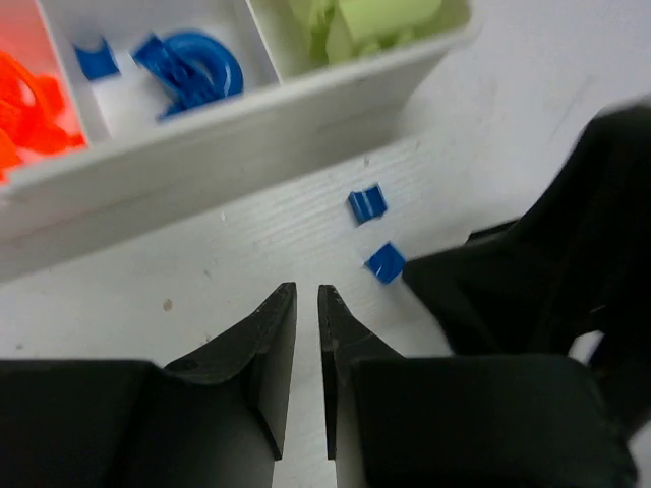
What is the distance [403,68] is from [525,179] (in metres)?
0.111

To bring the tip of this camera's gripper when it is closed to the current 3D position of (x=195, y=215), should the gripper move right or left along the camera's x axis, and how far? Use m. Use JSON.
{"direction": "left", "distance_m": 0.063}

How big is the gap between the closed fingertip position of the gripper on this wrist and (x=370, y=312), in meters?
0.069

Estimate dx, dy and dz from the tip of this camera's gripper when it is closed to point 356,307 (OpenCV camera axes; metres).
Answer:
(0.021, 0.014, 0.060)

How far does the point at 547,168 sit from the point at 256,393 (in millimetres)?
232

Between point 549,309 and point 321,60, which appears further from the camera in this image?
point 321,60

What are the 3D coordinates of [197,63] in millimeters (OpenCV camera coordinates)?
(-67, -96, 204)

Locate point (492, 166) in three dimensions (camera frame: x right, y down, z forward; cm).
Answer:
(9.7, -4.9, 23.2)

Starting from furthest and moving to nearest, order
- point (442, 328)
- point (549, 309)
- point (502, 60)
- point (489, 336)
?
1. point (502, 60)
2. point (442, 328)
3. point (489, 336)
4. point (549, 309)

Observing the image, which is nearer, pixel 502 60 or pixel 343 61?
pixel 343 61

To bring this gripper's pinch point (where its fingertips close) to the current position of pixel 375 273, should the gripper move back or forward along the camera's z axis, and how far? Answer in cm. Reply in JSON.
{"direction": "forward", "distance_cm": 6.2}

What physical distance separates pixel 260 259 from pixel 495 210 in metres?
0.136

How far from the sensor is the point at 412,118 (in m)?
0.231

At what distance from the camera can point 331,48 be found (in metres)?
0.179

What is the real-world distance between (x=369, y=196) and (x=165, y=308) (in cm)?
12.0

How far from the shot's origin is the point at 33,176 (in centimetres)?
13.9

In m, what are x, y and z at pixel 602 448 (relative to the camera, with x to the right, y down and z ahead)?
(0.021, 0.015, 0.030)

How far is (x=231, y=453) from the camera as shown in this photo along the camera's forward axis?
0.062 meters

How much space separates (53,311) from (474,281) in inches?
7.61

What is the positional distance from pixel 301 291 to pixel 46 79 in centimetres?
15.9

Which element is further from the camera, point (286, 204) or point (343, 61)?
point (286, 204)

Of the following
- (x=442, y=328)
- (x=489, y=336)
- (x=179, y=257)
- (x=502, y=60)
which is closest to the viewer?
(x=489, y=336)

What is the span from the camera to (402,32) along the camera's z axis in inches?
6.37

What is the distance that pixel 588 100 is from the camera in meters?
0.247

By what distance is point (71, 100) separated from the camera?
16.6cm

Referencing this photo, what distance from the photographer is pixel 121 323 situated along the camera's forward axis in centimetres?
19.5

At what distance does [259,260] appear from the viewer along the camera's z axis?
0.207 m
